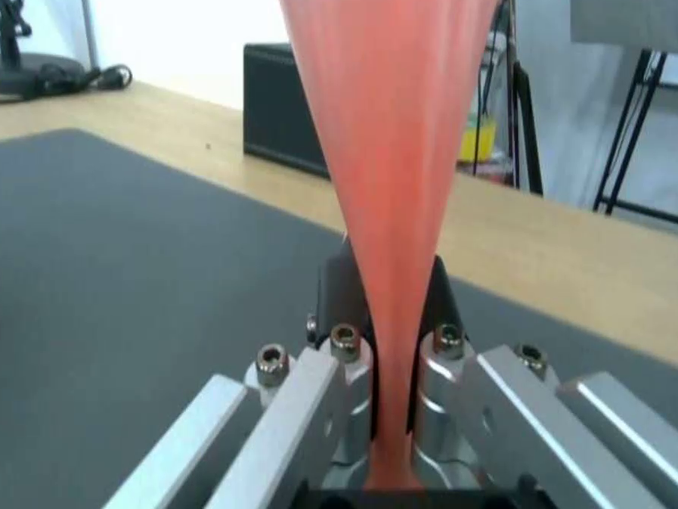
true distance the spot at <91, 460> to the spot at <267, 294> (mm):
113
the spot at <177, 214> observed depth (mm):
297
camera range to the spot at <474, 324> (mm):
233
